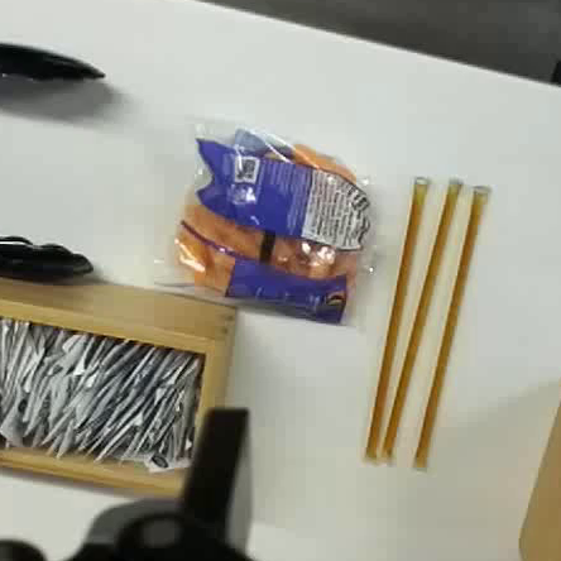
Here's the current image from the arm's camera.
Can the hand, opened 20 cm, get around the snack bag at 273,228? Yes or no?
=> yes
